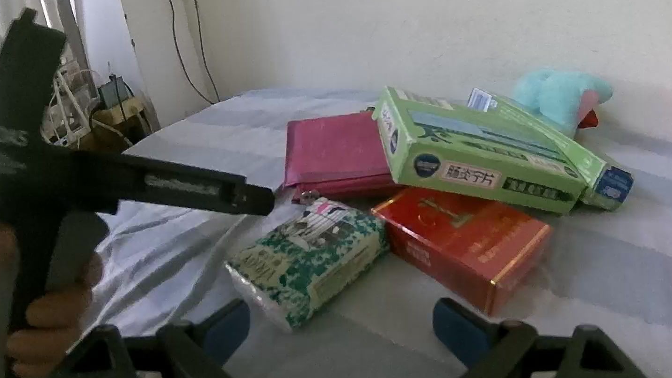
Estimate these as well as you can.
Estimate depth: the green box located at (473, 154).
About 6 in from the camera.

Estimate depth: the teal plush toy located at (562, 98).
About 10 in from the camera.

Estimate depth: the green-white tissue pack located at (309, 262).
About 7 in from the camera.

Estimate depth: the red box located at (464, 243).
About 7 in from the camera.

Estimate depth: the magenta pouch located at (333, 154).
About 9 in from the camera.

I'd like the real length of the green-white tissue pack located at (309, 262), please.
Approximately 3 in.

